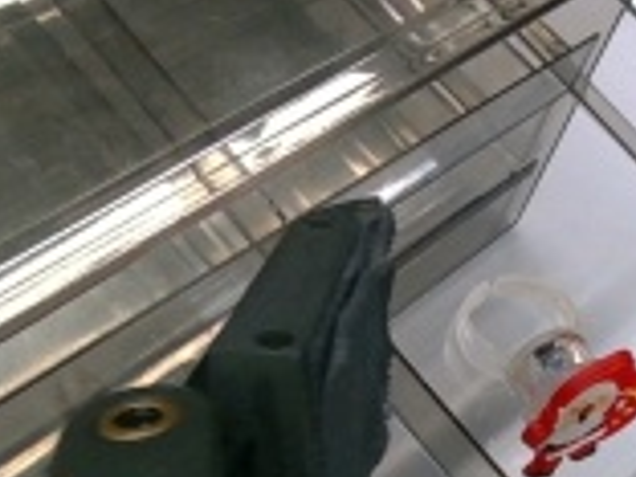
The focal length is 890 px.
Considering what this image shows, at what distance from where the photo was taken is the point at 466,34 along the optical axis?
0.142 meters

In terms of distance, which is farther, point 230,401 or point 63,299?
point 63,299

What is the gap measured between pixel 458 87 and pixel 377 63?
0.017 metres

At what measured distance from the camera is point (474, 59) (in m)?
0.145

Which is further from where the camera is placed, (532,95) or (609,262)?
(609,262)

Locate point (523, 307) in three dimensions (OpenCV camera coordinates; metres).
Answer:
(0.055, 0.018, 0.231)

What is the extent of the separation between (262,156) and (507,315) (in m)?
0.119

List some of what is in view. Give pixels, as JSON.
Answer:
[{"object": "clear plastic ring", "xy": [572, 393]}]

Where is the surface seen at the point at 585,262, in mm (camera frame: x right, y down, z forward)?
(75, 7, 240)

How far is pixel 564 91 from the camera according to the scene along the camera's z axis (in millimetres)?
178

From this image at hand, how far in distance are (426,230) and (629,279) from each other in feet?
0.261

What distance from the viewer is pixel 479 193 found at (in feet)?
0.645

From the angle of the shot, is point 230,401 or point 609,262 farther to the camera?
point 609,262

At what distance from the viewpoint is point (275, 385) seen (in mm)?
76

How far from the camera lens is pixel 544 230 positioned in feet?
0.802

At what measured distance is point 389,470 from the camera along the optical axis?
209 millimetres

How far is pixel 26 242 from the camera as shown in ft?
0.386
